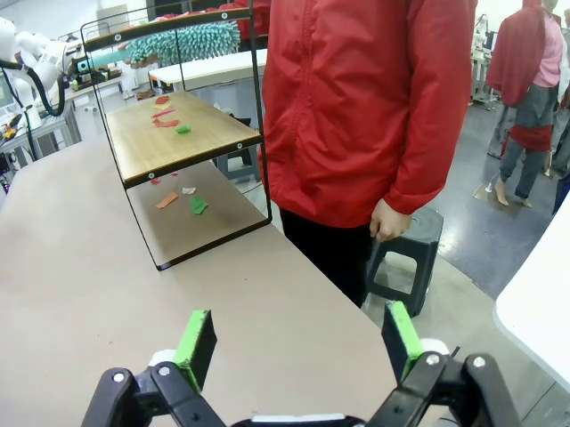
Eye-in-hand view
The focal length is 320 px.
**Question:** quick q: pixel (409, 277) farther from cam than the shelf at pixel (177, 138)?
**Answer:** Yes

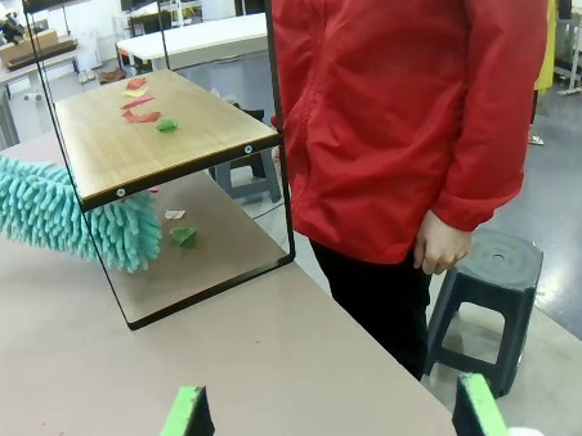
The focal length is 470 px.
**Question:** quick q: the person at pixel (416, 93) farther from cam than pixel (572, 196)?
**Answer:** No

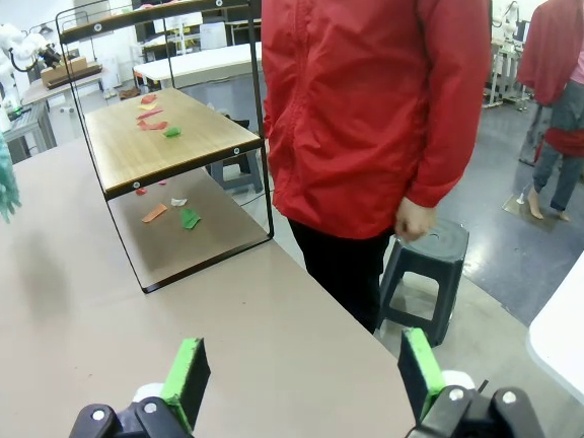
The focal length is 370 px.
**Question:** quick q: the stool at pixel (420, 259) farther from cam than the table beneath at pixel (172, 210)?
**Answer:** Yes

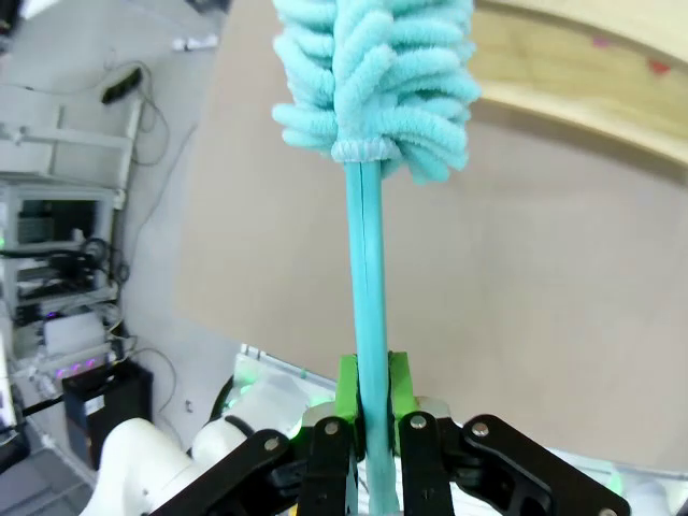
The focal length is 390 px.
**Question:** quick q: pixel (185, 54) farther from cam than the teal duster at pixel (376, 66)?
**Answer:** Yes

